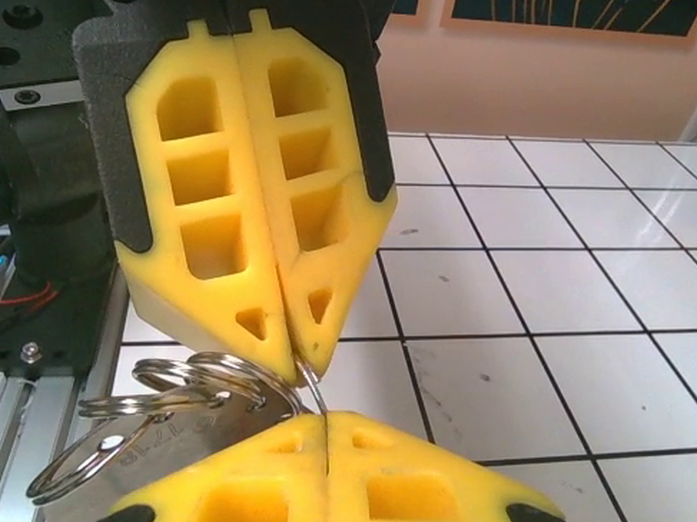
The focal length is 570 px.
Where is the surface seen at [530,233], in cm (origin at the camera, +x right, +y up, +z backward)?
(16.9, 2.6, -53.9)

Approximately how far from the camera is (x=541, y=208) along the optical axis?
573 mm

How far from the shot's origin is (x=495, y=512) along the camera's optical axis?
6.4 cm

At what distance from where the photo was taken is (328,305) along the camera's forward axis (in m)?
0.10

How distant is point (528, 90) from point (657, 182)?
0.19 metres

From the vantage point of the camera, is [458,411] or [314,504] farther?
[458,411]

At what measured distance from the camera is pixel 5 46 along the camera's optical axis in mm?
105

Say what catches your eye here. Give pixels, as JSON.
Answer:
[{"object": "rings", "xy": [193, 383]}]

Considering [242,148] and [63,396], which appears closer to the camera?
[242,148]

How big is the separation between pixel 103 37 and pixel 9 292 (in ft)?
1.19

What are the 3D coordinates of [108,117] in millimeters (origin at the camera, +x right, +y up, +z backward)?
(-38, 23, -87)

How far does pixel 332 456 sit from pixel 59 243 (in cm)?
34.8

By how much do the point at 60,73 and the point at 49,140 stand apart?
0.23 metres

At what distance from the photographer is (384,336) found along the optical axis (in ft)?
1.37

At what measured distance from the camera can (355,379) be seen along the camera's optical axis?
15.19 inches

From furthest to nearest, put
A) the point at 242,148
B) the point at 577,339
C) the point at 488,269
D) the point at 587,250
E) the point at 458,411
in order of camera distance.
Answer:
the point at 587,250 → the point at 488,269 → the point at 577,339 → the point at 458,411 → the point at 242,148

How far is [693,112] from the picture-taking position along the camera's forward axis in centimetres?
78.8

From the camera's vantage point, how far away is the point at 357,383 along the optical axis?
0.38 m
